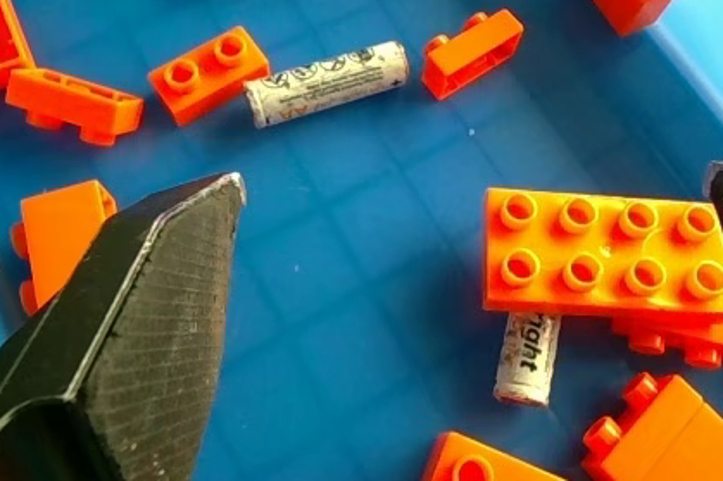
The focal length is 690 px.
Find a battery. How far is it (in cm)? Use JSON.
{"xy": [333, 81], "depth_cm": 18.9}
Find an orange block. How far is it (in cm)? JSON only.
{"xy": [485, 42], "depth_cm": 19.8}
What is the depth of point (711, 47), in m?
0.20
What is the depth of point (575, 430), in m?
0.16
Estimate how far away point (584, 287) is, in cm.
15.7
